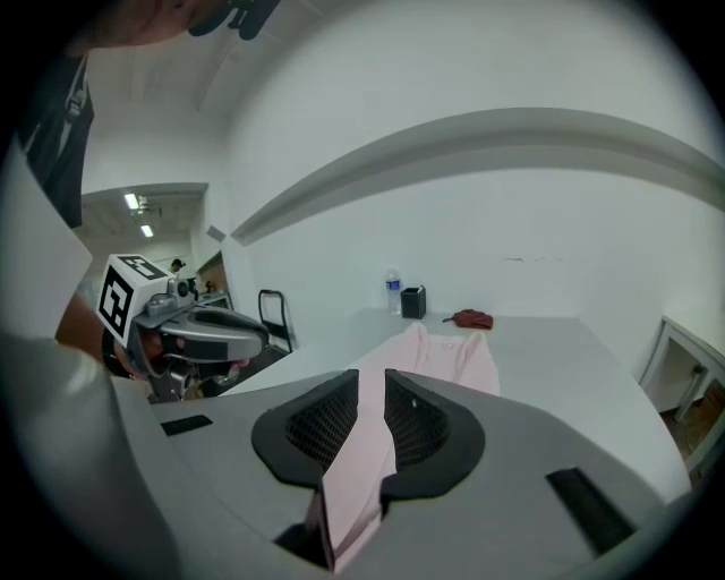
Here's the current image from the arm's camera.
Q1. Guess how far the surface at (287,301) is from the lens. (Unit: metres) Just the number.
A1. 1.392

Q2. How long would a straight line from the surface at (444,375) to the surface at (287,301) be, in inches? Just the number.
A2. 53.5

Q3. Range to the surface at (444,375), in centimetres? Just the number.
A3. 36.8

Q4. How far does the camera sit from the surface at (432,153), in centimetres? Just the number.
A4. 57.8

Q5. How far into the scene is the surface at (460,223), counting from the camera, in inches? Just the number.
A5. 23.9

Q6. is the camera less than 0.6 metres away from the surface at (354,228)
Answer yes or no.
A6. No.

